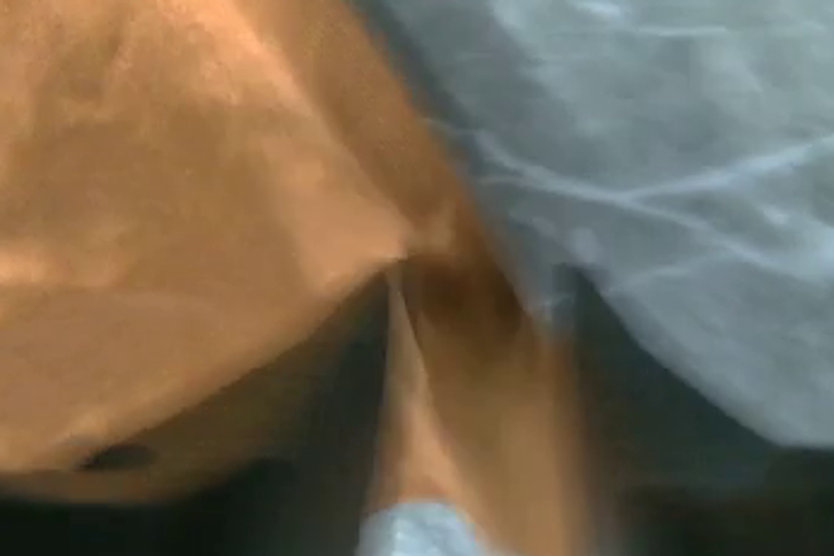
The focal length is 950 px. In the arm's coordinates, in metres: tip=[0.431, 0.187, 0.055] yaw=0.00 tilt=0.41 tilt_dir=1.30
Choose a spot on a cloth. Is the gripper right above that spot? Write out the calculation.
Cloth: pixel (73, 152)
Where the gripper would land: (464, 180)
Error right in the image ≈ -0.071 m
Error up in the image ≈ 0.010 m
Image right, in the arm's axes = (cos(yaw), sin(yaw)) = (cos(0.00), sin(0.00)) = (1.000, 0.000)
Image up, in the arm's axes = (-sin(yaw), cos(yaw)) = (0.000, 1.000)
Move = error right * image right + error up * image up = -0.071 * (1.000, 0.000) + 0.010 * (0.000, 1.000) = (-0.071, 0.010) m
Goal = tip + move = (0.431, 0.187) + (-0.071, 0.010) = (0.360, 0.197) m
Distance to move = sqrt((-0.071)^2 + 0.010^2) = 0.072 m
Lined up (within 0.02 m)? 0.072 >= 0.02, so no
